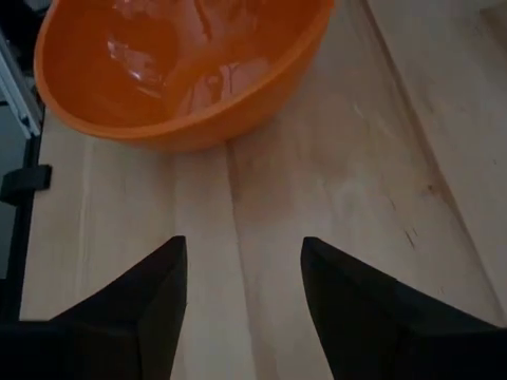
How far must the end effector travel sideways and vertically to aim directly at the orange bowl at x=165, y=73? Left: 5 centimeters, up: 5 centimeters
Given the gripper's current pointing direction, how far ahead of the fingertips is the orange bowl at x=165, y=73? 24 centimeters
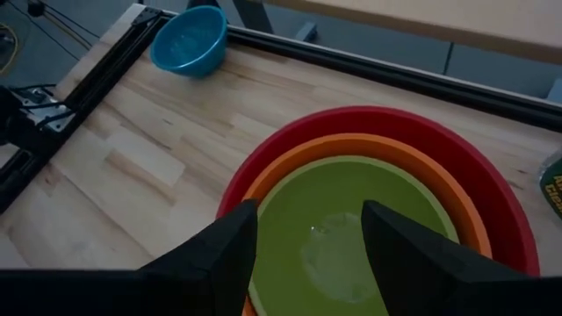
How far must the end effector travel sideways and vertically to aim directly at the green bowl at x=313, y=279? Right: 2 centimeters, down: 16 centimeters
Given the gripper's current pointing direction, how far ahead of the fingertips is the green bowl at x=313, y=279? 14 centimeters
